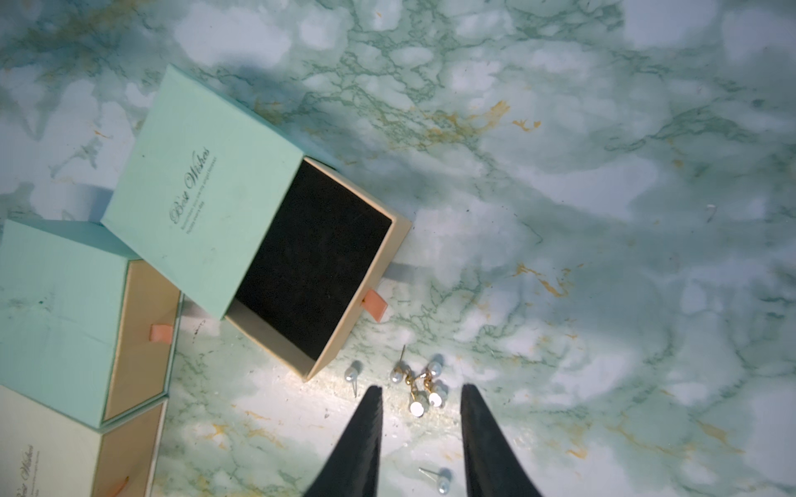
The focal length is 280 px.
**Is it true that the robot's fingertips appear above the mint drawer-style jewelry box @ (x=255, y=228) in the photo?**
no

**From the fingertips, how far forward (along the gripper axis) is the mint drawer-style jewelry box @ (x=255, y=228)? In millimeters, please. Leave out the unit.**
60

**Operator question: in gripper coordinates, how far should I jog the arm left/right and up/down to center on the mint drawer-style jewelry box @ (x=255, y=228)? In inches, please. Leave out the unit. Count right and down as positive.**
[-3.1, -1.3]

